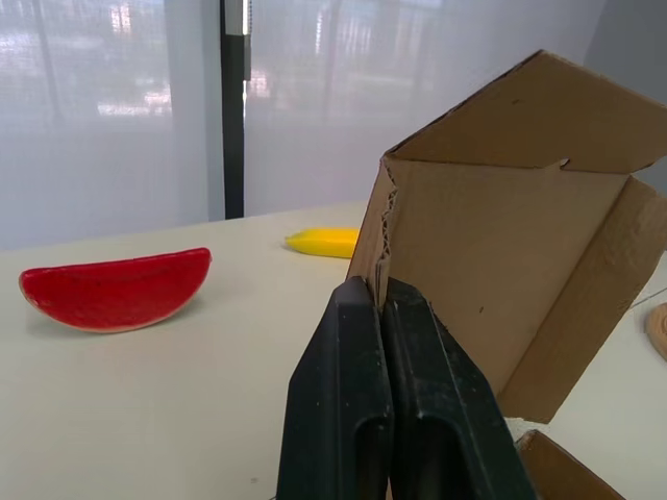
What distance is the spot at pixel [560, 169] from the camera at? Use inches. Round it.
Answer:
7
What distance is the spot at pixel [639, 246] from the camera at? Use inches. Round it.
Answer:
8
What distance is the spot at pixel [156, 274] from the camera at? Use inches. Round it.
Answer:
14
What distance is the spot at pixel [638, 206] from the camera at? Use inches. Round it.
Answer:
8
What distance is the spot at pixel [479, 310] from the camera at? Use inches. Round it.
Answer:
8
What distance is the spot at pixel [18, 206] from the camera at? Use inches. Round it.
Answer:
24
